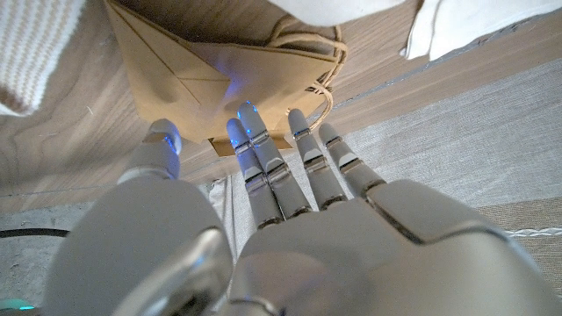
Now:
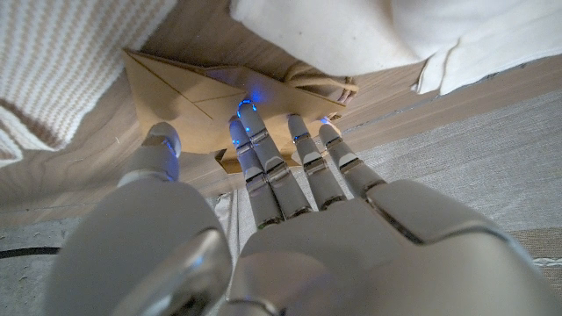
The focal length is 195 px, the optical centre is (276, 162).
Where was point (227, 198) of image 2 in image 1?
[221, 184]
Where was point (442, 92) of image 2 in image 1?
[431, 58]
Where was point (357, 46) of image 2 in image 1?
out of view
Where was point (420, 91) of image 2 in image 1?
[409, 56]
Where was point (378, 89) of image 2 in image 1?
[366, 53]
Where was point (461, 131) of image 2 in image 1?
[453, 107]
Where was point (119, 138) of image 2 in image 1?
[92, 107]
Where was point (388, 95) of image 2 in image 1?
[377, 62]
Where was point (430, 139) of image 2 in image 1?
[422, 116]
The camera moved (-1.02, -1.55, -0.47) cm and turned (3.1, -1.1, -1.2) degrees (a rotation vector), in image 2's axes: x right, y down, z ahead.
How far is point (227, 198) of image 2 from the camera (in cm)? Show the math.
In image 1: (221, 184)
Lens distortion: small
Corrected for the turn = (221, 184) rotated by (-3.1, 1.1, 1.2) degrees = (224, 193)
Parallax in y = 193 − 198 = -5 px, too small to triangulate
Estimated depth ≈ 84.2 cm
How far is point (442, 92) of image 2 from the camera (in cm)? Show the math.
In image 1: (431, 58)
Lens distortion: small, but non-square pixels can throw off triangulation
Estimated depth ≈ 19.6 cm
